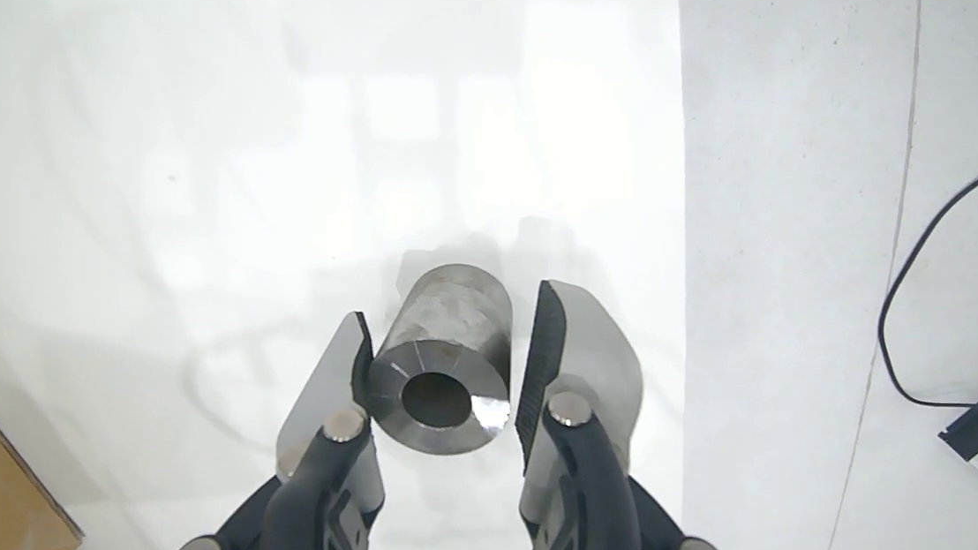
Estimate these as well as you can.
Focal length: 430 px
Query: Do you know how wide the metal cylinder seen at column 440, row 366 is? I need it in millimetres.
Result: roughly 32 millimetres
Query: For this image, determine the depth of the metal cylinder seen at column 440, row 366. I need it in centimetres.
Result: roughly 9.8 centimetres
